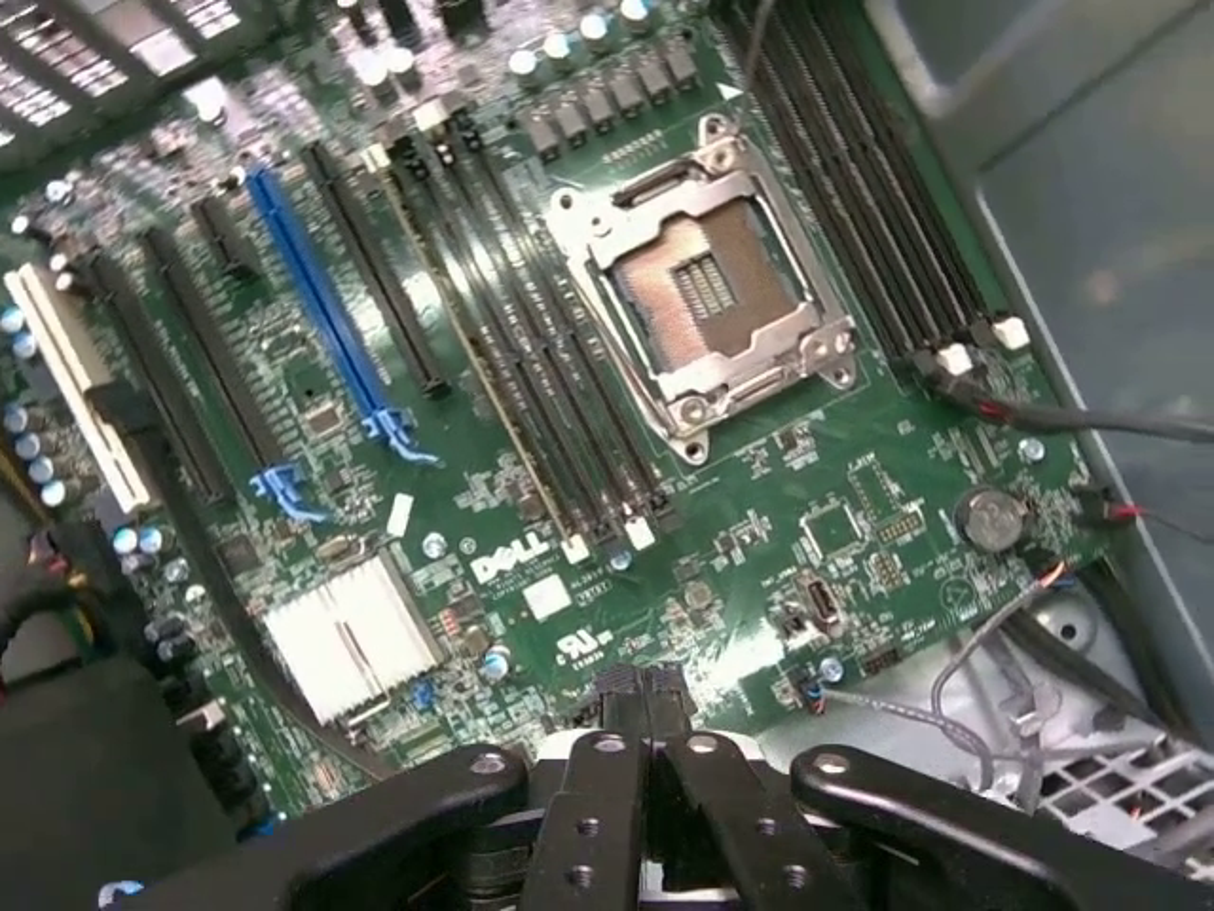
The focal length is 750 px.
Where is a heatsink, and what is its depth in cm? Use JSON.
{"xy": [351, 636], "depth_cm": 24.5}
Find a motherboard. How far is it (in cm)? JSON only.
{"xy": [478, 342], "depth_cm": 25.2}
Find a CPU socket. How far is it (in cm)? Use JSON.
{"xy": [697, 270], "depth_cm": 25.2}
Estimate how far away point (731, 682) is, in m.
0.255
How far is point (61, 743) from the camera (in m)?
0.190
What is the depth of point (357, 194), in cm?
25.3
